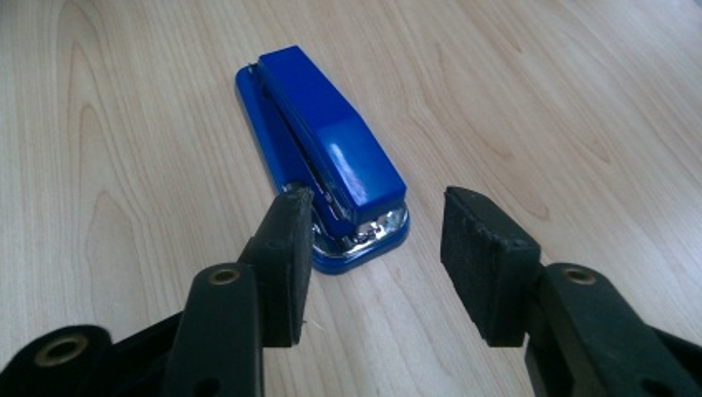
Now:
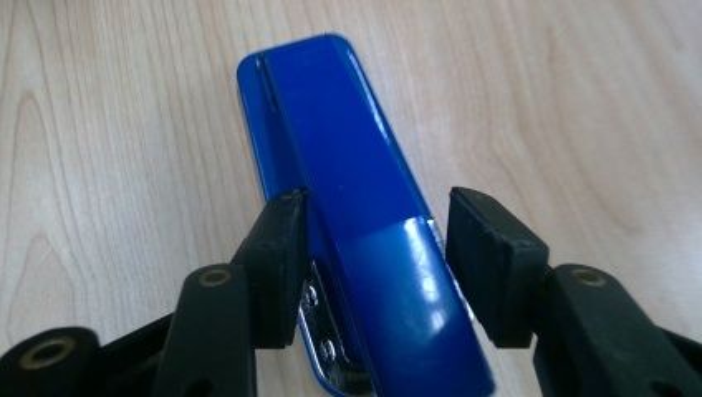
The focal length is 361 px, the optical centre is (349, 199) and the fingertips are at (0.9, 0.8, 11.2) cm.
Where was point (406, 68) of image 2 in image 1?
[347, 72]
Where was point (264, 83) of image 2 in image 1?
[255, 81]
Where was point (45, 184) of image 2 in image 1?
[104, 160]
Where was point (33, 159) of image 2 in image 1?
[95, 145]
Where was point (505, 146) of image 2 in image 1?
[418, 113]
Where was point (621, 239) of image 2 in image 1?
[501, 162]
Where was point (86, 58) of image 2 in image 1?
[127, 80]
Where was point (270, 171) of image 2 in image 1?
[270, 149]
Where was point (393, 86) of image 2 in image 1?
[339, 83]
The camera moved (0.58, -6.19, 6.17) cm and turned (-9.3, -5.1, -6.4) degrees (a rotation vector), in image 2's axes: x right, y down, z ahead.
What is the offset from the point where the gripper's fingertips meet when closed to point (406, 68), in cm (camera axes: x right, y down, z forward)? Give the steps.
Same point in image 1: (347, 72)
Lens distortion: small
Without the rotation = (347, 72) rotated by (9.3, 5.1, 6.4) degrees = (399, 3)
Parallax in y = 3 − 68 = -65 px
Pixels from centre = 3 − 199 = -196 px
Depth = (focal length × move down − pixels from centre × move ahead) / parallax = (361 × (-6.19) − (-196) × 6.17) / (-65) = (-2234.59 − (-1209.32)) / (-65) = -1025.27 / (-65) = 15.8 cm
Right of the camera = (x − centre x) × depth / focal length = (406 − 349) × 15.8 / 361 = 2.5 cm
Down from the camera = (y − centre y) × depth / focal length = (68 − 199) × 15.8 / 361 = -5.7 cm
Offset = (right, down, depth) − fingertips = (2.5, -5.7, 15.8) − (0.9, 0.8, 11.2) = (1.6, -6.5, 4.6) cm
If I closed now, would that point be between the fingertips? no
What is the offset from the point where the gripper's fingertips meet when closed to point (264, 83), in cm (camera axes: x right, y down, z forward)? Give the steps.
Same point in image 1: (255, 81)
Lens distortion: small
Without the rotation = (255, 81) rotated by (9.3, 5.1, 6.4) degrees = (301, 6)
Parallax in y = 6 − 83 = -77 px
Pixels from centre = 6 − 199 = -193 px
Depth = (focal length × move down − pixels from centre × move ahead) / parallax = (361 × (-6.19) − (-193) × 6.17) / (-77) = (-2234.59 − (-1190.81)) / (-77) = -1043.78 / (-77) = 13.6 cm
Right of the camera = (x − centre x) × depth / focal length = (264 − 349) × 13.6 / 361 = -3.2 cm
Down from the camera = (y − centre y) × depth / focal length = (83 − 199) × 13.6 / 361 = -4.4 cm
Offset = (right, down, depth) − fingertips = (-3.2, -4.4, 13.6) − (0.9, 0.8, 11.2) = (-4.1, -5.2, 2.4) cm
If I closed now, would that point be between the fingertips? no
